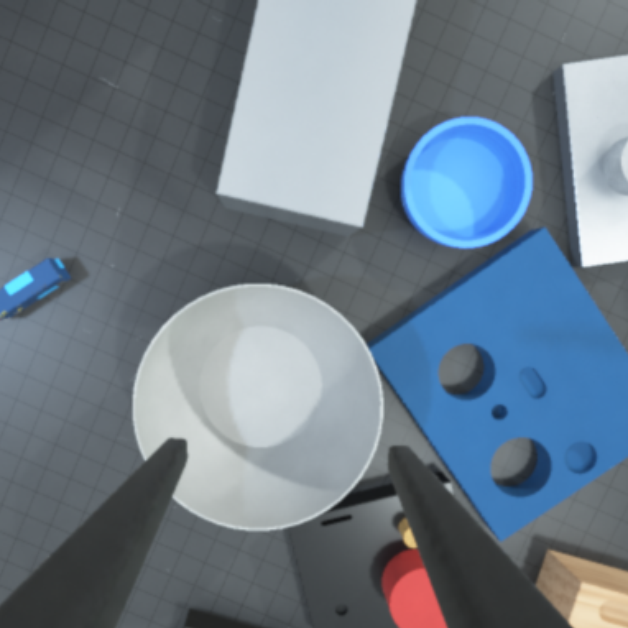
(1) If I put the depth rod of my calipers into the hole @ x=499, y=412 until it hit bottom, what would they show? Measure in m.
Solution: 0.009
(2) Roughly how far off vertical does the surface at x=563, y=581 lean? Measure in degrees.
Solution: 0
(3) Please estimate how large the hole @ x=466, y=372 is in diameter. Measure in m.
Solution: 0.040
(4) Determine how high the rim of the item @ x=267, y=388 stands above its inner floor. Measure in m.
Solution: 0.060
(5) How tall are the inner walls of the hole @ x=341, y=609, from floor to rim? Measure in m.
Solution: 0.003
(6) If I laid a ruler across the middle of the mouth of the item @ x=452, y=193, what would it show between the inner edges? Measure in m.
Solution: 0.076
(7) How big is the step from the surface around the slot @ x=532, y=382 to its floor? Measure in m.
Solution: 0.004
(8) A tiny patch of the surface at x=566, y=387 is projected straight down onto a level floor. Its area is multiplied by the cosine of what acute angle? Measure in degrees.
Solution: 0
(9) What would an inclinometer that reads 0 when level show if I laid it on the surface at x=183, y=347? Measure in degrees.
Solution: 59
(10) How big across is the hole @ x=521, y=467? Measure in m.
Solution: 0.043
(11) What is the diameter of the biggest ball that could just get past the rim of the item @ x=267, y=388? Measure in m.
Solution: 0.146
